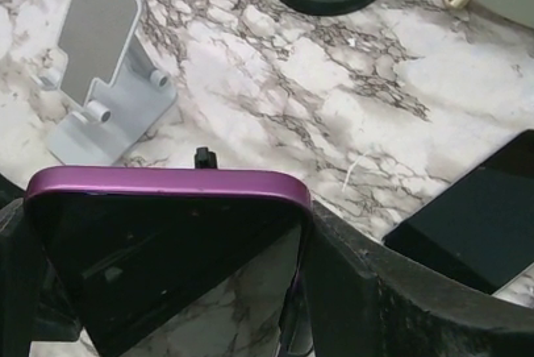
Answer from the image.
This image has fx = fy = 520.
With col = int(2 * x / width), which index would the phone at (526, 198) get, column 1 or column 0?

column 1

If a hand at the photo's centre retreats from the phone at (526, 198), does it go right or left?

left

